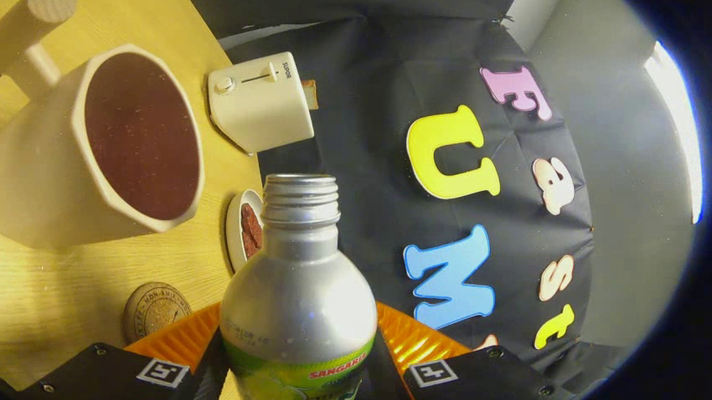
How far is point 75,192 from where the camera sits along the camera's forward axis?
0.147 ft

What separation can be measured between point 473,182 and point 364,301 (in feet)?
2.650

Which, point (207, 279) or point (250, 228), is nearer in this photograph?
point (207, 279)

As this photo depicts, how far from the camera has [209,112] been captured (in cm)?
39.2

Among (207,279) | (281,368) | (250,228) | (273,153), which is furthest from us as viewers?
(273,153)

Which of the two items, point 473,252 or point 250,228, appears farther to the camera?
point 473,252

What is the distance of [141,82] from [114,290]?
15.3cm

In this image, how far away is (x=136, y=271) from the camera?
0.148 m

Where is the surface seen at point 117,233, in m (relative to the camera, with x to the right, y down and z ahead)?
(-0.078, 0.014, 0.066)

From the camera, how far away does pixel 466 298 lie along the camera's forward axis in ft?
2.470

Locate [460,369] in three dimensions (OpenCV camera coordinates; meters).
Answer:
(0.041, 0.066, 0.072)

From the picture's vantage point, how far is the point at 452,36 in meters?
0.937

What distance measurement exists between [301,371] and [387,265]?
673 millimetres

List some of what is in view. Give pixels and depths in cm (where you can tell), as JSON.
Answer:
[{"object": "round cork coaster", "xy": [156, 310], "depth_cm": 15.0}, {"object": "wooden table", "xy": [3, 293]}, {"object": "silver bottle", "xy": [296, 293], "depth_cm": 8.7}, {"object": "cream toaster", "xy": [259, 100], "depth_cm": 36.9}, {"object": "small white dish", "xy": [245, 228], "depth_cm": 35.3}, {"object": "cream cup", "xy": [87, 151], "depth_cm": 4.3}]

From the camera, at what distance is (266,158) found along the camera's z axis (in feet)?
2.384

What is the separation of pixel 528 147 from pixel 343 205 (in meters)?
0.764

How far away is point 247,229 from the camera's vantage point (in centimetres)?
35.7

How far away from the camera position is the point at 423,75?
2.821 feet
